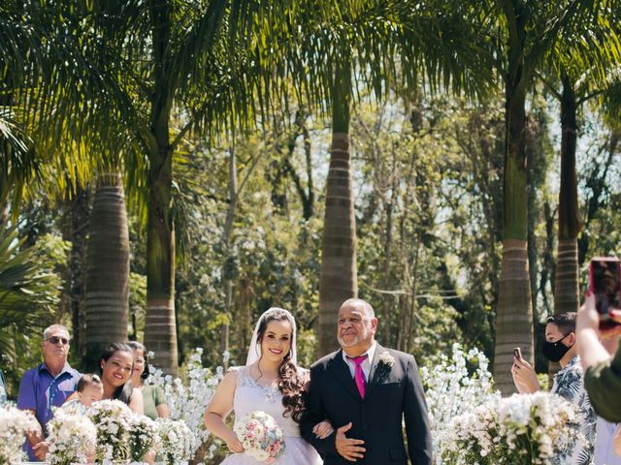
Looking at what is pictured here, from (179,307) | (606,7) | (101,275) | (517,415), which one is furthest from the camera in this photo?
(179,307)

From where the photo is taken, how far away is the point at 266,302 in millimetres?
26609

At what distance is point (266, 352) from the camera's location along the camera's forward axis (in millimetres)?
7508

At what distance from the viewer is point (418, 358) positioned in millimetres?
26625

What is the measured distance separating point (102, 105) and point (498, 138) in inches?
615

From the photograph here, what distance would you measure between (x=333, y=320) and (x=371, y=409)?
232 inches

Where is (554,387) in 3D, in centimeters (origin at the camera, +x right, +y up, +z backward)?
(161, -102, -738)

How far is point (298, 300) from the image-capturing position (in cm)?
2609

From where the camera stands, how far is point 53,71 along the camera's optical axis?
11.5 m

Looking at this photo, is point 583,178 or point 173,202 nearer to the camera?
point 173,202

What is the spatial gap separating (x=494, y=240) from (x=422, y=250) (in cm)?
177

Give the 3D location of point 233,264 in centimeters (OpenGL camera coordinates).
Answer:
(-165, -70, -2394)

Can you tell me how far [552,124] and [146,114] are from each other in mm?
17138

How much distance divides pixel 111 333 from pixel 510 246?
5.03 m

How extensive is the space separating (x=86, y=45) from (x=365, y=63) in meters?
3.00

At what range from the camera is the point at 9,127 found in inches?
509

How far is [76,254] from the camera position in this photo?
73.6 feet

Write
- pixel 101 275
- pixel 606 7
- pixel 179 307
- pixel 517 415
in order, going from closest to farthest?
pixel 517 415, pixel 606 7, pixel 101 275, pixel 179 307

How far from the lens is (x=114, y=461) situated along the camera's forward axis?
7.56 m

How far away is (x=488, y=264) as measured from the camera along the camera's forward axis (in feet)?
90.7

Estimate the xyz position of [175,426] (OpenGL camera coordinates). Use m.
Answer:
(-1.01, -1.45, -8.32)

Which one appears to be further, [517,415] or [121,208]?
[121,208]

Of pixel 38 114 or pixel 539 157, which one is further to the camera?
pixel 539 157
